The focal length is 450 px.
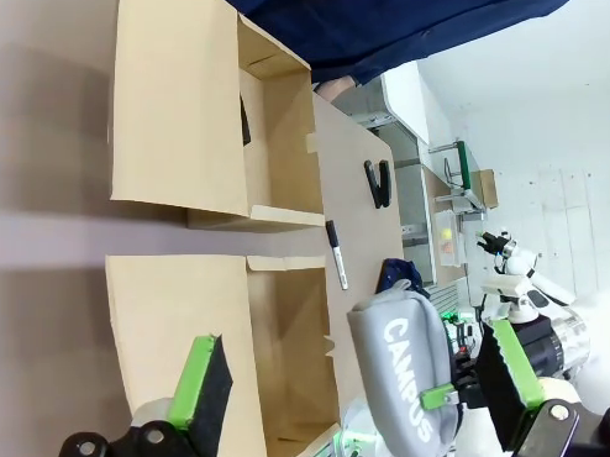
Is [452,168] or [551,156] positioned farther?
[551,156]

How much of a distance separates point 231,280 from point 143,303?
0.129 metres

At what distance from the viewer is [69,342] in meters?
0.341

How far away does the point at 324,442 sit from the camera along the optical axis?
0.534m

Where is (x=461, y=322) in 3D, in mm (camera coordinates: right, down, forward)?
(810, 495, 2204)

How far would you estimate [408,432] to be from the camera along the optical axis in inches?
17.34

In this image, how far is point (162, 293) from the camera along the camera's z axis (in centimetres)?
30.9

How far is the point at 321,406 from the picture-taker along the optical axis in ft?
1.931

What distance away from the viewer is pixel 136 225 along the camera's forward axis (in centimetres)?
42.9

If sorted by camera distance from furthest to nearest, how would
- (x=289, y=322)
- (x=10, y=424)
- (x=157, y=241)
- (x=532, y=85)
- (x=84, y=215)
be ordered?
1. (x=532, y=85)
2. (x=289, y=322)
3. (x=157, y=241)
4. (x=84, y=215)
5. (x=10, y=424)

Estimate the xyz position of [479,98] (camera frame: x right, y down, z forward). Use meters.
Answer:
(1.494, -1.126, 3.544)

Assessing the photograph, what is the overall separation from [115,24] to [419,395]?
18.48 inches

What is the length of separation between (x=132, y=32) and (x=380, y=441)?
102.1 cm

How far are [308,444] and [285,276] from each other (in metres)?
0.235

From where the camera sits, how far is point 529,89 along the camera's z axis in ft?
10.944

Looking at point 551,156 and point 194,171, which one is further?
point 551,156

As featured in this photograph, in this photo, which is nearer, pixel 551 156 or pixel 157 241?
pixel 157 241

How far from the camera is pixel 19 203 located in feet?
1.033

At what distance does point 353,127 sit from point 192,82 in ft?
2.145

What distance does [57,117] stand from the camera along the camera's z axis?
353mm

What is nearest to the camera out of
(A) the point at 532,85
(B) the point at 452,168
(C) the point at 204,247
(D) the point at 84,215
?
(D) the point at 84,215

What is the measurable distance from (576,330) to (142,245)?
0.524m

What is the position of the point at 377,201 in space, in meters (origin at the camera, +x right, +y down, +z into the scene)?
(0.173, -0.064, 1.068)
